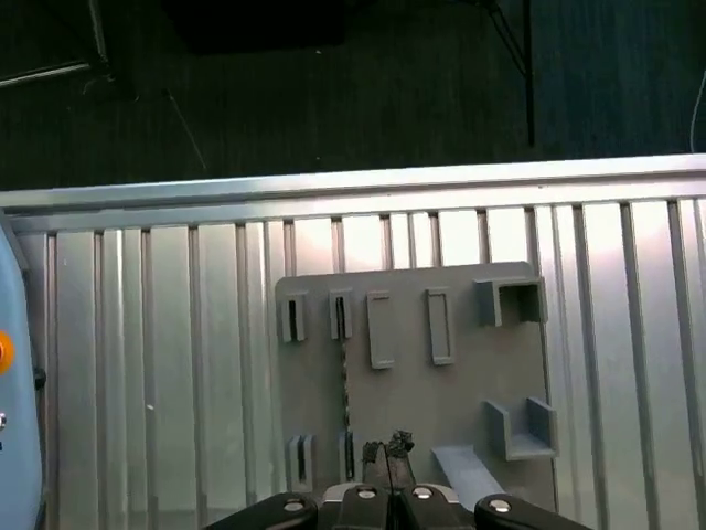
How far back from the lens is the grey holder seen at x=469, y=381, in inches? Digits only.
13.6

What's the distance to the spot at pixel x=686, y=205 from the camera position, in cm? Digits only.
35.8

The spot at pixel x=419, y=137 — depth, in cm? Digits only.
116.9

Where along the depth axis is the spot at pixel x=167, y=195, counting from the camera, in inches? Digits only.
14.1

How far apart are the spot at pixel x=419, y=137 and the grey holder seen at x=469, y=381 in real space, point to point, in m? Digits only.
0.941

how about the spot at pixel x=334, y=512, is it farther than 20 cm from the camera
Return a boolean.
False

